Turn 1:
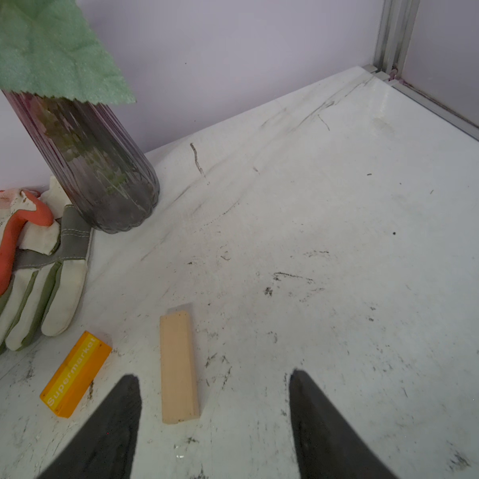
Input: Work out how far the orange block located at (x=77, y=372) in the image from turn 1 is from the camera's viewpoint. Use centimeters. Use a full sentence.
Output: The range from the camera to the orange block located at (x=77, y=372) in the image from turn 1 is 22.9 cm.
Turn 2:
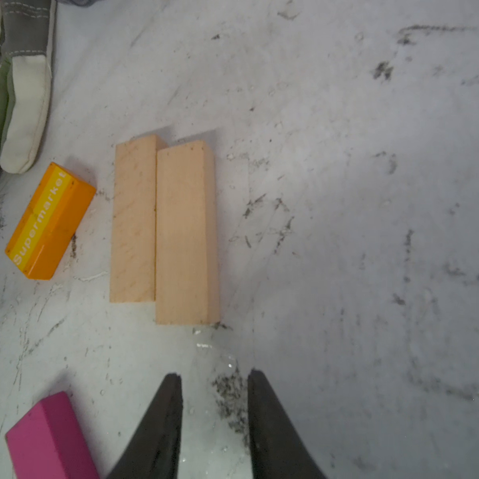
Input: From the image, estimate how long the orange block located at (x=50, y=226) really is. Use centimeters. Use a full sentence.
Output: At its longest, the orange block located at (x=50, y=226) measures roughly 5.8 cm.
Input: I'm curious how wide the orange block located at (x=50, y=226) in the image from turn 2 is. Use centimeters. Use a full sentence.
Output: The orange block located at (x=50, y=226) in the image from turn 2 has a width of 3.0 cm.
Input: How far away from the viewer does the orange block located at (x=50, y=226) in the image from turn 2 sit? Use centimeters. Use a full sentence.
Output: The orange block located at (x=50, y=226) in the image from turn 2 sits 14.8 cm from the camera.
